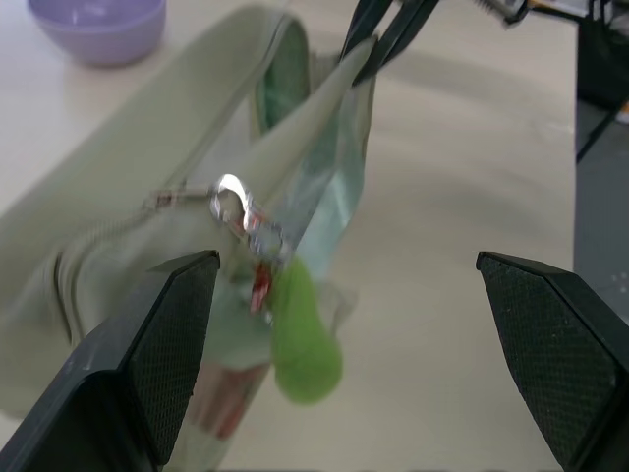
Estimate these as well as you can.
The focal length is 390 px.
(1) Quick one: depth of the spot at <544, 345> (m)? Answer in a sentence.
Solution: The distance between the lens and the spot at <544, 345> is 0.074 m.
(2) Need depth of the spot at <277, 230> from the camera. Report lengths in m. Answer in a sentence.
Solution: From the viewpoint of this photo, the spot at <277, 230> is 0.118 m away.
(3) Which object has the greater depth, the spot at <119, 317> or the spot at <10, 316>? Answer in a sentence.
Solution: Of the spot at <119, 317> and the spot at <10, 316>, the more distant from the viewpoint is the spot at <10, 316>.
